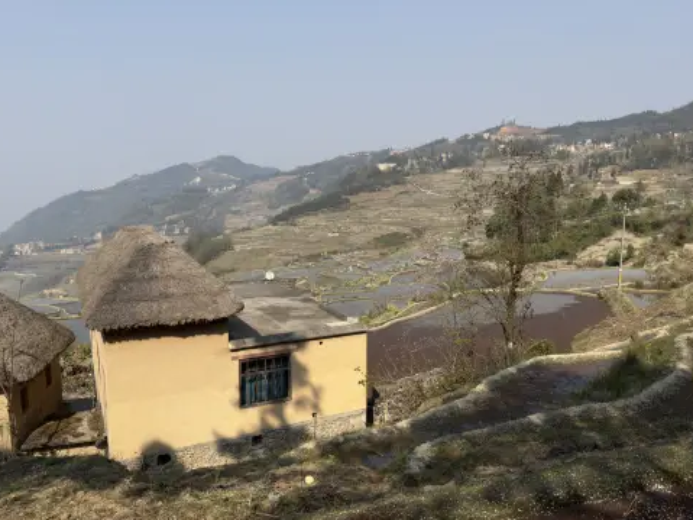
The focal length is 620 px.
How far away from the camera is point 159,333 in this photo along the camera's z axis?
15360 mm

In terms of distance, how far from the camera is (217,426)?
1627 cm

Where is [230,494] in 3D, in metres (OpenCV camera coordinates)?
(-1.62, 3.28, 8.73)

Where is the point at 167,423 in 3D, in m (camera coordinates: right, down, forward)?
(-4.53, 4.13, 15.80)

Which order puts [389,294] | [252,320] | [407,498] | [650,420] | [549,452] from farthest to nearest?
[389,294]
[252,320]
[650,420]
[549,452]
[407,498]

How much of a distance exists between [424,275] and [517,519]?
165 ft

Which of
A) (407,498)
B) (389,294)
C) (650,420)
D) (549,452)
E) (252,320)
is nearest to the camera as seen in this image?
(407,498)

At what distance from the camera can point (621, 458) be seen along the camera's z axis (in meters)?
9.18

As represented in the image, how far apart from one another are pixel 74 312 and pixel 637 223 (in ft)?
189

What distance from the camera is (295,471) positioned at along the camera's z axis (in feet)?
32.7

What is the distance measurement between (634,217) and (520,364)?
50624mm

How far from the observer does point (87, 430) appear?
1763cm

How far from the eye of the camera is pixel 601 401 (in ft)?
54.7

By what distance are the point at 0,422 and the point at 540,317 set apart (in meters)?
26.1

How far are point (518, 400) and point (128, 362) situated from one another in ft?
34.7

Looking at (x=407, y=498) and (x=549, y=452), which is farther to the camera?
(x=549, y=452)

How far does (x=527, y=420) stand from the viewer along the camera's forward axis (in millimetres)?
13830

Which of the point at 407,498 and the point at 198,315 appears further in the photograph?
the point at 198,315

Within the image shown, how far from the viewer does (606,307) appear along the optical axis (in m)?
35.6

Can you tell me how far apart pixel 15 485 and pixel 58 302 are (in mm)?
74755

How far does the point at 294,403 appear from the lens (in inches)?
669

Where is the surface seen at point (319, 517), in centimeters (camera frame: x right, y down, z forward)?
(-34, 321, 777)

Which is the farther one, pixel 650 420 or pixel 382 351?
pixel 382 351
